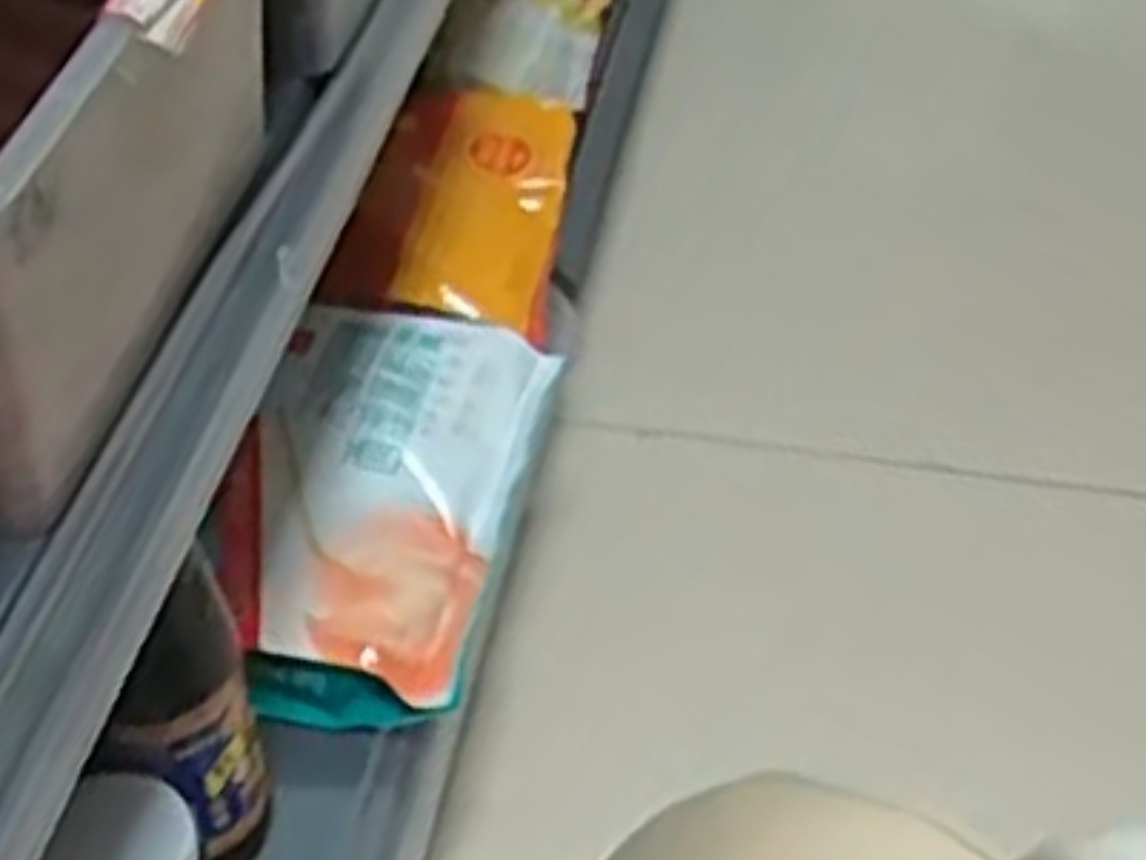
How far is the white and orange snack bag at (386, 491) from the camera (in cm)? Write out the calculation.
Endpoints: (436, 316), (304, 727)
Actual size ≈ 23.7 cm
Size in pixels = √((436 - 304)² + (727 - 316)²) = 432 px
Focal length ≈ 1820 px
Depth = focal length · actual size / size in pixels = 1820 · 23.7 / 432 = 99.8 cm
